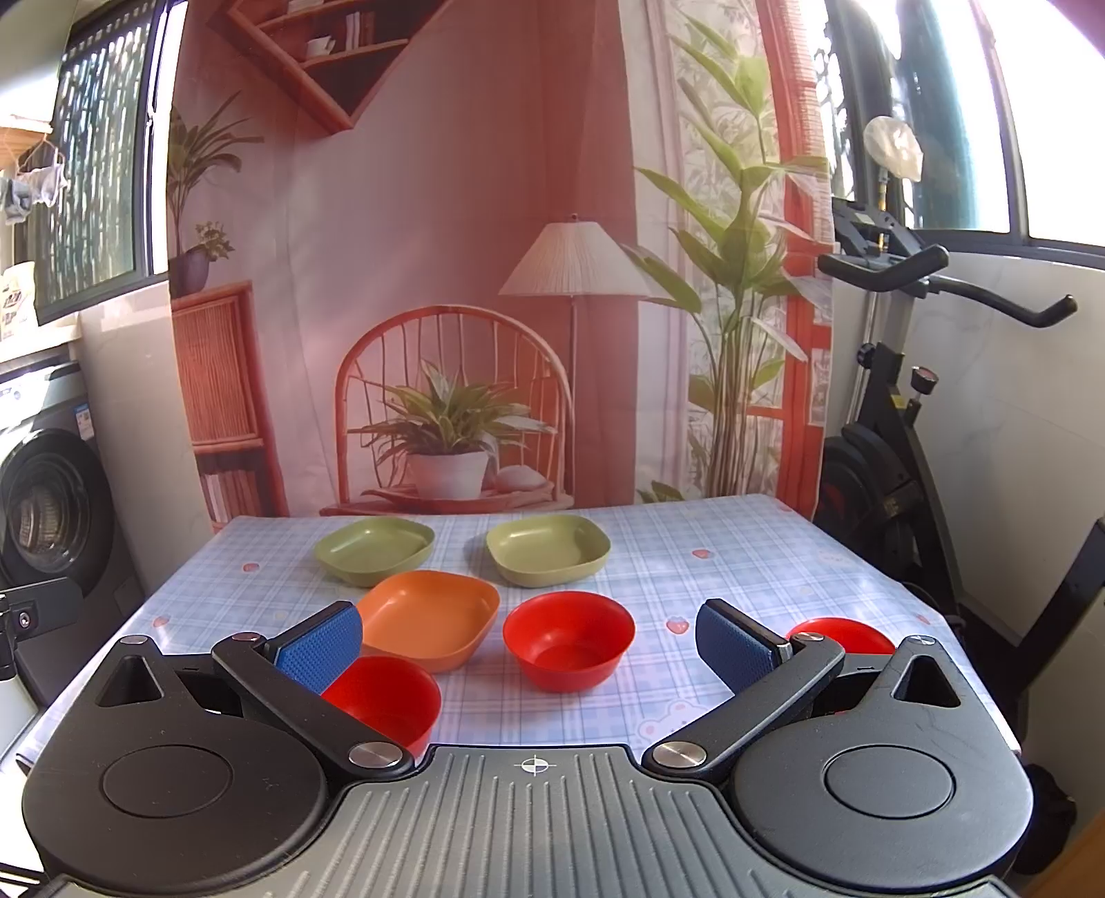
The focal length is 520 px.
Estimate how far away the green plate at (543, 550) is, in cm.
66.3
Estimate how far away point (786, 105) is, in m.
0.664
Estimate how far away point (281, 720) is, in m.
0.062
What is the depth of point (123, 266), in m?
1.179
